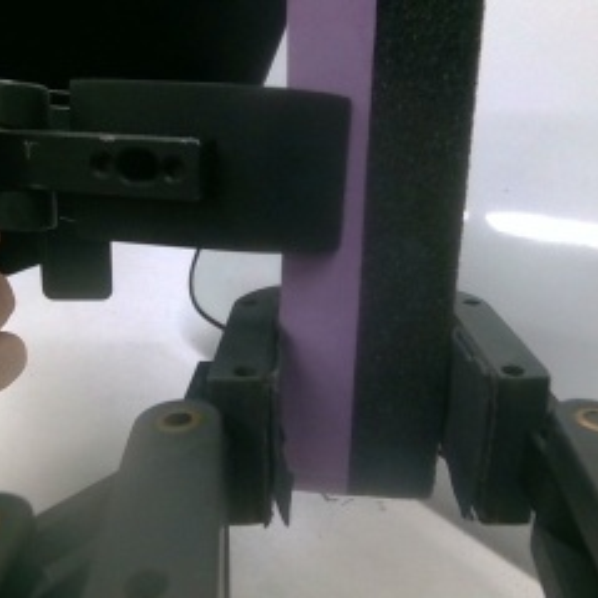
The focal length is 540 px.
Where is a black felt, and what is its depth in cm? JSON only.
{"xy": [427, 31], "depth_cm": 6.8}
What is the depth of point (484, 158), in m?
0.21
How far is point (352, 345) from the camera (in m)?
0.08
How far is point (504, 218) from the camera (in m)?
0.20
